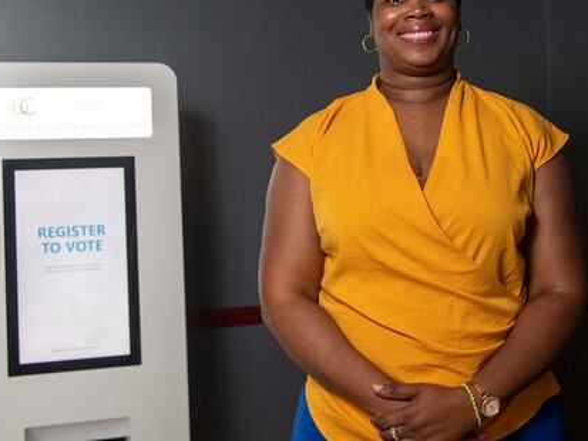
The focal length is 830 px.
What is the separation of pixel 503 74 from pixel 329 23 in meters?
0.62

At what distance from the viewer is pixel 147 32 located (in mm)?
2392

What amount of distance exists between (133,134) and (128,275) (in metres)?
0.33

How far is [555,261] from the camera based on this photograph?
4.75 ft

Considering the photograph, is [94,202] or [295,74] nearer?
[94,202]

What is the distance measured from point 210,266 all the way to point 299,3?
0.85 m

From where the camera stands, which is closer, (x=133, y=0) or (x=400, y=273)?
(x=400, y=273)

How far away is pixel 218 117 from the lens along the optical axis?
2481mm

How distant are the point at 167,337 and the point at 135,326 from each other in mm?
79

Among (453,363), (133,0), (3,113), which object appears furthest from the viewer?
(133,0)

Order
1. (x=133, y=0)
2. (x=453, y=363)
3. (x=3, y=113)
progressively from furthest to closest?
1. (x=133, y=0)
2. (x=3, y=113)
3. (x=453, y=363)

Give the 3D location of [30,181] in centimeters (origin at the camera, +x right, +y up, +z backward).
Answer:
(-59, 9, -183)

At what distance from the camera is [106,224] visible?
1889 mm

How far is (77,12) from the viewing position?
7.65 feet

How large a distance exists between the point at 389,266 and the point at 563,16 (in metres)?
1.64

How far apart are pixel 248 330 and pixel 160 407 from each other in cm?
66

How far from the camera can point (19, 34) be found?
229 cm

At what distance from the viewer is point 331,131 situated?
1.48 meters

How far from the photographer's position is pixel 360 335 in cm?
141

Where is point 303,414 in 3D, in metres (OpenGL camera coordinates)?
(0.02, -0.36, -1.53)

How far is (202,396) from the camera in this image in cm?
254

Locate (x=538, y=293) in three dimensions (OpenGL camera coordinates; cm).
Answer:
(43, -13, -145)

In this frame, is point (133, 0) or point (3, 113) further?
point (133, 0)
